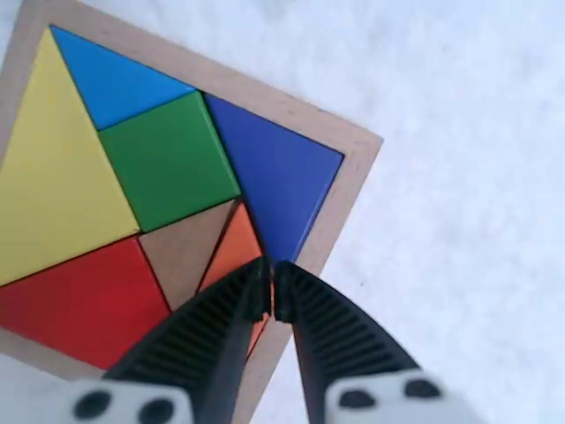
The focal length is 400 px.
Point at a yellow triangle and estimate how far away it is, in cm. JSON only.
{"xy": [49, 185], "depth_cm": 12.6}
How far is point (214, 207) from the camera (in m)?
0.127
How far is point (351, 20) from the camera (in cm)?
12.4
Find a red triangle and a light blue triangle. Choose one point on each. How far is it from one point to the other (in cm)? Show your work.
Red triangle: at (79, 305), depth ≈ 13.3 cm
Light blue triangle: at (109, 79), depth ≈ 12.1 cm
Gap across the image ≈ 7.3 cm
Depth gap = 13.3 - 12.1 = 1.2 cm
Straight-line distance = √(gap across the image² + depth gap²) = √(7.3² + 1.2²) = 7.4 cm
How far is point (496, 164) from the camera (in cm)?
13.1
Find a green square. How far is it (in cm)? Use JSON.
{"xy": [169, 158], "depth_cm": 12.5}
